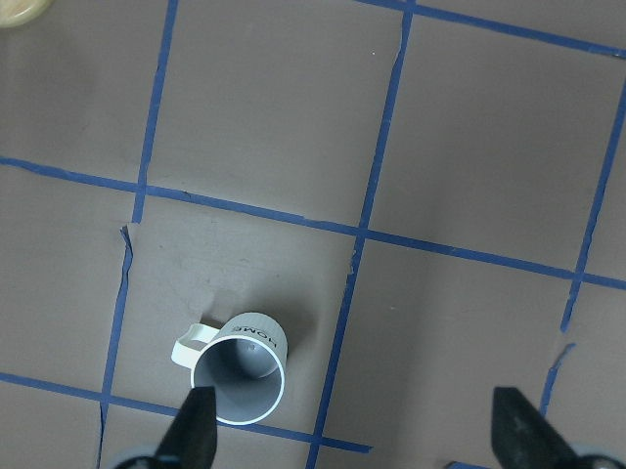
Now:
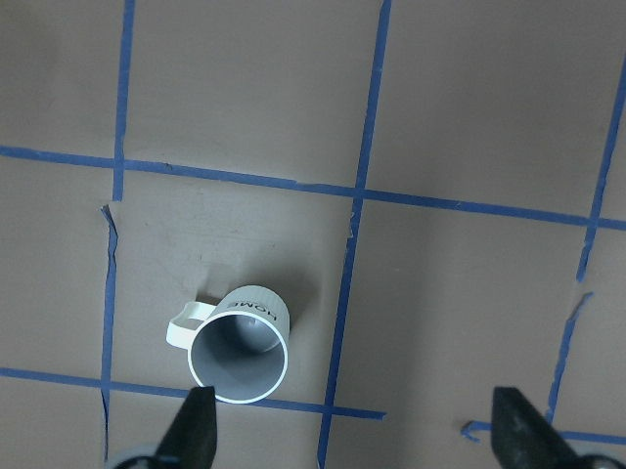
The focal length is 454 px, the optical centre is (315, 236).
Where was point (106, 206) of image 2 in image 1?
[125, 227]
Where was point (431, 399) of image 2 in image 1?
[417, 435]
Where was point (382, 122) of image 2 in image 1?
[388, 170]
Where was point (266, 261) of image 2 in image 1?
[270, 290]
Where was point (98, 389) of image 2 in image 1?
[97, 402]
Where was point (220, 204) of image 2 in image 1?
[231, 233]
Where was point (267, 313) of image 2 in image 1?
[268, 339]
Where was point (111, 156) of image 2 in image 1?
[135, 181]
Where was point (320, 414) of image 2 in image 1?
[308, 444]
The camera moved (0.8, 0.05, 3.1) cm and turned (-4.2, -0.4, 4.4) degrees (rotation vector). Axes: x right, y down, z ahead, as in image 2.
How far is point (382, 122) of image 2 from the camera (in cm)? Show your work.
In image 1: (388, 170)
Lens distortion: small
With the camera's turn undone = (388, 170) rotated by (4.2, 0.4, -4.4) degrees = (386, 130)
Disparity in y = 130 - 122 = 8 px, too small to triangulate
Estimated depth ~ 44.8 cm
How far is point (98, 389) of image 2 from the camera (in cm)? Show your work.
In image 1: (97, 402)
Lens distortion: small
With the camera's turn undone = (97, 402) rotated by (4.2, 0.4, -4.4) degrees = (118, 380)
Disparity in x = 118 - 98 = 20 px
Pixels from centre = 118 - 315 = -197 px
Depth = (focal length * move right - pixels from centre * move ahead) / disparity = (454 * 0.8 - (-197) * 3.1) / 20 = (363.2 - (-610.7)) / 20 = 973.9 / 20 = 48.7 cm
